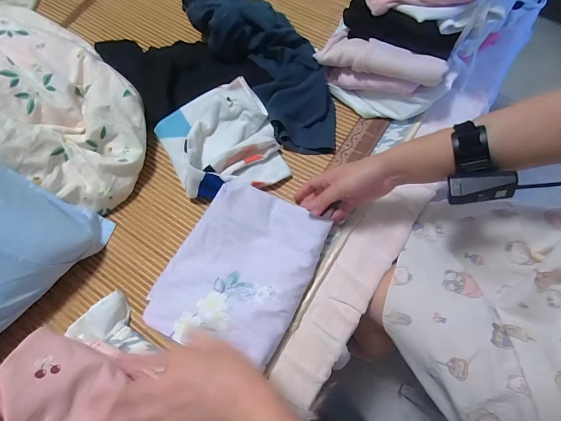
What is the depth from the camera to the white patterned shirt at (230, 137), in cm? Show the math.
Edge pixels: (213, 88), (263, 187)
Actual span parallel to the image plane ≈ 19.7 cm
Span in the image = sqrt((263 - 213)^2 + (187 - 88)^2) = 111 px
Focal length ≈ 320 px
Distance from the camera = focal length * actual span / span in the image = 320 * 19.7 / 111 = 56.8 cm
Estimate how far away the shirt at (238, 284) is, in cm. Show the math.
Edge pixels: (254, 186), (180, 342)
Actual span parallel to the image plane ≈ 26.1 cm
Span in the image = sqrt((254 - 180)^2 + (342 - 186)^2) = 173 px
Distance from the camera = focal length * actual span / span in the image = 320 * 26.1 / 173 = 48.3 cm
